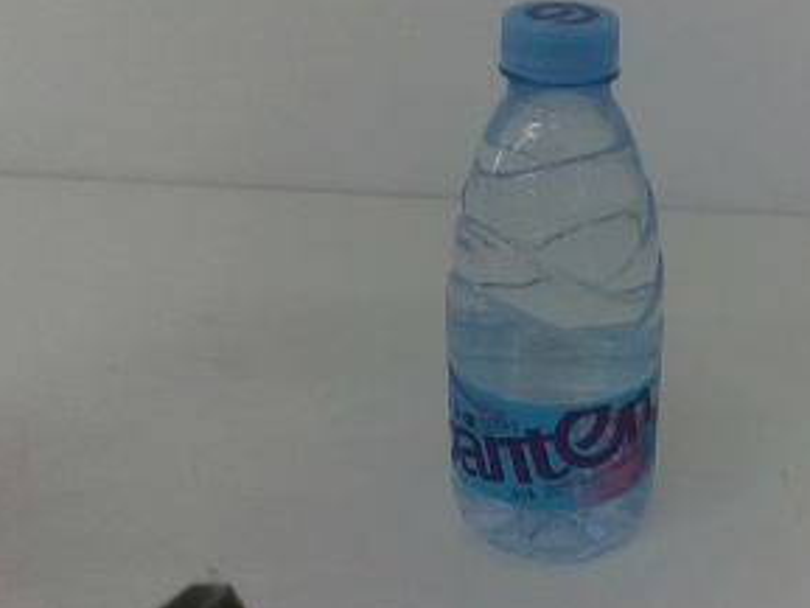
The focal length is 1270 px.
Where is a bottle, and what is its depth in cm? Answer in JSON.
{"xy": [556, 284], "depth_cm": 34.3}
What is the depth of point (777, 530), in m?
0.41
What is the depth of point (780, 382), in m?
0.50
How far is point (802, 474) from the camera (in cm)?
44.1
